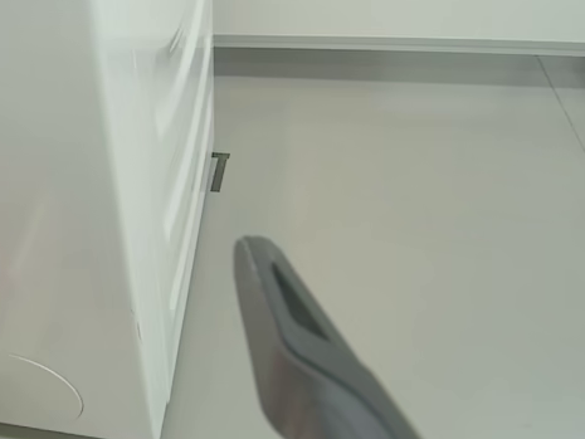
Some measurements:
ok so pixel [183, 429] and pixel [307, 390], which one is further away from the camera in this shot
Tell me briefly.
Farther: pixel [183, 429]
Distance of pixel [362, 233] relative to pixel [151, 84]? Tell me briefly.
About 41.5 cm.
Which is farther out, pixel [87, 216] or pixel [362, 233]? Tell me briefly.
Pixel [362, 233] is more distant.
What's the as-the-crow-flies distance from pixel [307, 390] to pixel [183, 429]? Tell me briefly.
47.8 cm or so.
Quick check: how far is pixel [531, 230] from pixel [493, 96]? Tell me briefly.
About 28.4 cm, straight-line.
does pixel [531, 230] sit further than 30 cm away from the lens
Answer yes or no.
Yes.
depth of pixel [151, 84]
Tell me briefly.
Its depth is about 38.3 cm.
